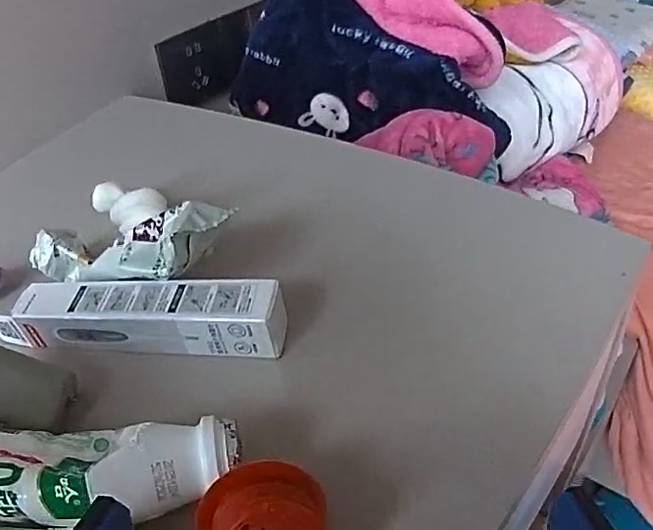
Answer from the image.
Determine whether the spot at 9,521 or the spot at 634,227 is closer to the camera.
The spot at 9,521
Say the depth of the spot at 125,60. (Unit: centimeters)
About 56 cm
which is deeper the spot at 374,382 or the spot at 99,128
The spot at 99,128
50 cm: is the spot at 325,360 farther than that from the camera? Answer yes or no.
No
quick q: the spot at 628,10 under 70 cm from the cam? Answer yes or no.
No
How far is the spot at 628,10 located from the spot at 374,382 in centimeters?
About 144 cm
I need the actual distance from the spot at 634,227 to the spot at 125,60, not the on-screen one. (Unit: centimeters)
About 67 cm
